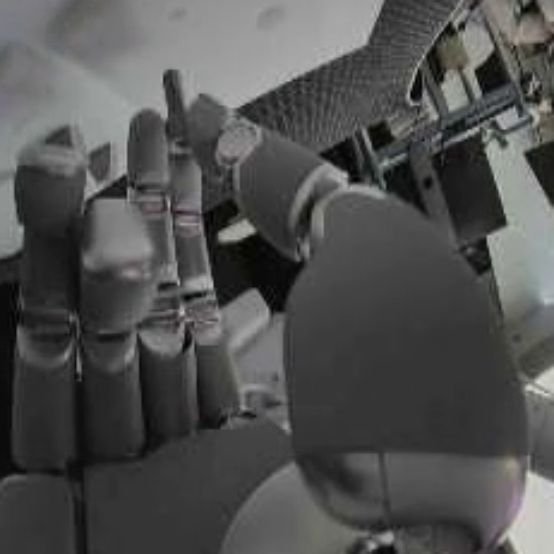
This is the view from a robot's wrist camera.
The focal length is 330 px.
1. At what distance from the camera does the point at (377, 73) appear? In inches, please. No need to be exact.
About 13 in.
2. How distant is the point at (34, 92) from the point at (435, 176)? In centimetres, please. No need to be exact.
About 129 cm.
